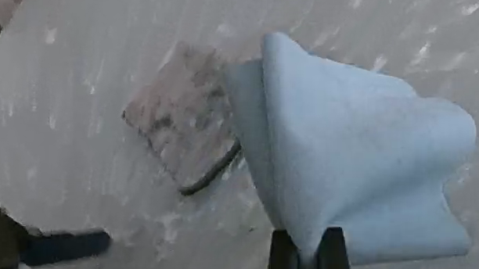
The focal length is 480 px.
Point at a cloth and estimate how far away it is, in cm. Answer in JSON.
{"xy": [342, 147], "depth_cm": 13.3}
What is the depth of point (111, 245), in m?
0.279
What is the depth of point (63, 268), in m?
0.282
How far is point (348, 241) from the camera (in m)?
0.128
